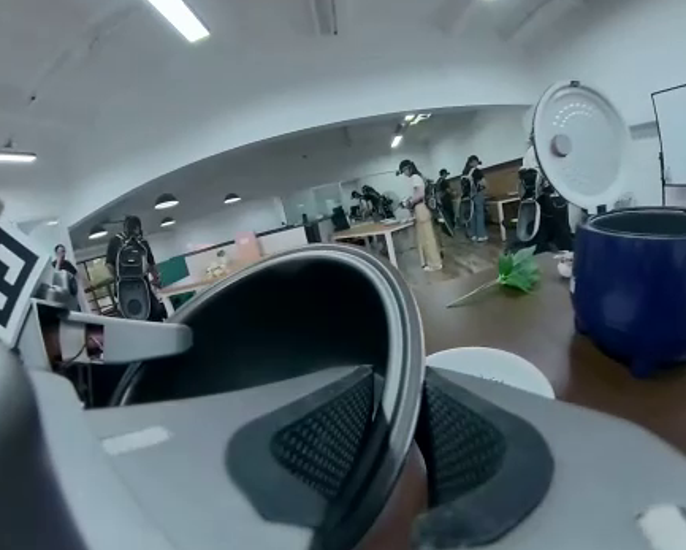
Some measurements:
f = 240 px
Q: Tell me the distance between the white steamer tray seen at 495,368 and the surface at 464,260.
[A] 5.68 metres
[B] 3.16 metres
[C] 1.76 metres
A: B
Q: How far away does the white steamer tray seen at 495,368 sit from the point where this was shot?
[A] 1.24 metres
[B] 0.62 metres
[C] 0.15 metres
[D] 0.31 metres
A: D
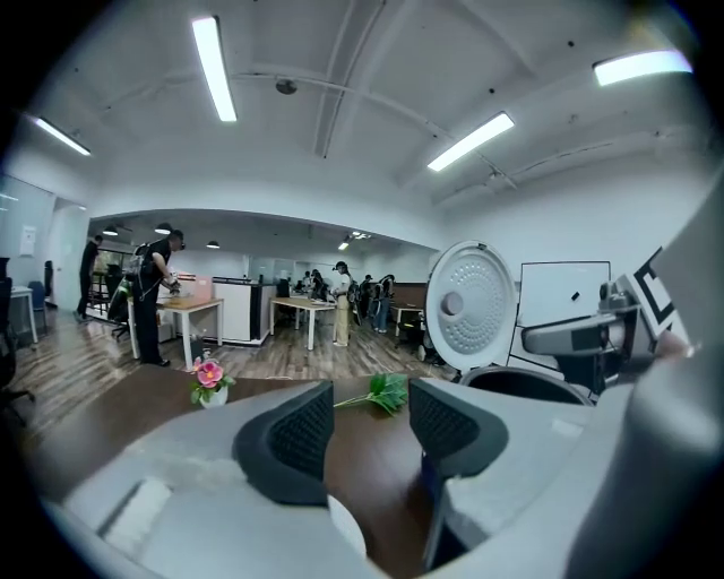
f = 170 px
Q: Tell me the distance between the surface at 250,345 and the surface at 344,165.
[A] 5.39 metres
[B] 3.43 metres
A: B
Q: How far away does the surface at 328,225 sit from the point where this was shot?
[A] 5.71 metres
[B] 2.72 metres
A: B
